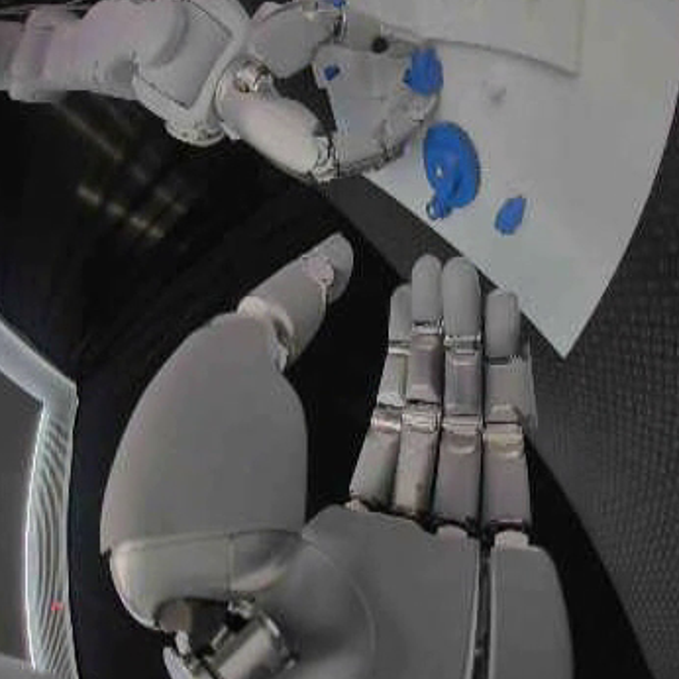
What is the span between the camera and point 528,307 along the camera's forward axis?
191 millimetres

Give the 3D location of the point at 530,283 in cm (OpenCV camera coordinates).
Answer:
(15.3, -3.8, 17.9)

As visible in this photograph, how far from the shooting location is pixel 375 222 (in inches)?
16.59

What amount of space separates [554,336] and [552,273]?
4.7cm

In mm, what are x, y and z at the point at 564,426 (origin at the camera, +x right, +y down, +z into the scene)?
(223, 66, 199)

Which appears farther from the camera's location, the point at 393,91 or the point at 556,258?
the point at 393,91

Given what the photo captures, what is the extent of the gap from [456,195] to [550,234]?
0.082 meters

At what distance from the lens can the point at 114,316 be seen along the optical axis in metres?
1.305

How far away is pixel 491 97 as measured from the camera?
0.129 metres

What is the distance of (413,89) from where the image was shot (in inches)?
6.58

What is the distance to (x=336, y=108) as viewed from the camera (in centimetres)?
32.0

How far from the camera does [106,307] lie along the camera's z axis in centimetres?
123.9

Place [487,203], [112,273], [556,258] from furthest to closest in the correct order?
[112,273]
[487,203]
[556,258]

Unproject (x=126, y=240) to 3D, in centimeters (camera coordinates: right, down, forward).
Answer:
(-115.5, -44.8, 113.7)

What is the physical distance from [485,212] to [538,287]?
0.065 metres

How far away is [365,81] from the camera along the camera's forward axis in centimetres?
22.2

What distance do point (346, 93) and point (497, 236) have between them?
218mm

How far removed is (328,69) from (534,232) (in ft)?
0.821

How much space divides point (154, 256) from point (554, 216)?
66.38 inches

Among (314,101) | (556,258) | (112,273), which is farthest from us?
(112,273)

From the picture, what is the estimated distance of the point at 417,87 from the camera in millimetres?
165

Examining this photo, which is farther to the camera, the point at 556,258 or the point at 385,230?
the point at 385,230

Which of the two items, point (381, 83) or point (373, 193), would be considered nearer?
point (381, 83)
